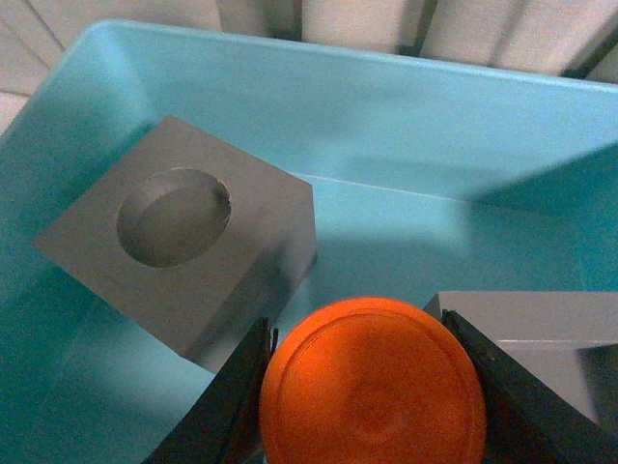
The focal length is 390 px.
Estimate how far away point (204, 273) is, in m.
0.16
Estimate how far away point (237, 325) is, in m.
0.18
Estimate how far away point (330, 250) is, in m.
0.26
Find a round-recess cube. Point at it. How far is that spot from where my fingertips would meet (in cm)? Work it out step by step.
Where the fingertips would meet: at (339, 323), depth ≈ 10.0 cm
Round-recess cube: at (184, 237), depth ≈ 17.6 cm
Forward = object depth - fingertip depth = 17.6 - 10.0 = 7.6 cm
Right of the fingertips ≈ -6.5 cm
Down from the fingertips ≈ -2.2 cm
Total distance = sqrt(forward^2 + right^2 + down^2) = sqrt(7.6^2 + (-6.5)^2 + (-2.2)^2) = 10.2 cm
